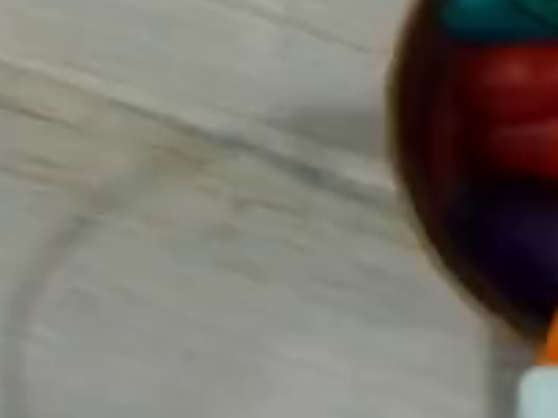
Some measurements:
point 221,229 distance from lens = 16 inches
distance camera to point 419,314 = 15 inches
range to point 221,331 = 15 inches
point 224,342 camera depth = 15 inches
point 493,353 vs point 158,100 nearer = point 493,353
point 215,353 observed depth = 15 inches
